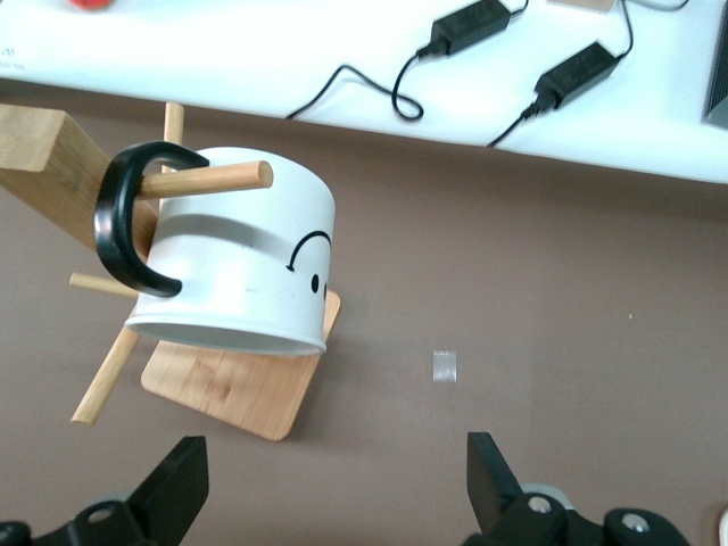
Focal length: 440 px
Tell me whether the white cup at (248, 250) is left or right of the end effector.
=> Left.
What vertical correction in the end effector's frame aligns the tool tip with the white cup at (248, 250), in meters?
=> You'd move 0.071 m up.
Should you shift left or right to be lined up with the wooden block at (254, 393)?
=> Pretty sure it's left.
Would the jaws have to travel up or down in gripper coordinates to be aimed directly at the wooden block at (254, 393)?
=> It's down.
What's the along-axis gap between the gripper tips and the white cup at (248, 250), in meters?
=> 0.033 m or so.
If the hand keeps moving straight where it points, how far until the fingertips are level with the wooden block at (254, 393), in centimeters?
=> About 26.6 cm along the axis.
